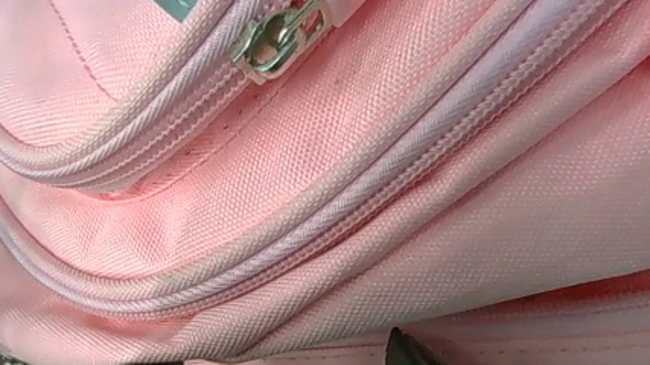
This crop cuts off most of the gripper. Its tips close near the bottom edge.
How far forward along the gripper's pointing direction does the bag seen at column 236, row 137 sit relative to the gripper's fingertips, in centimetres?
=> 1.0 cm
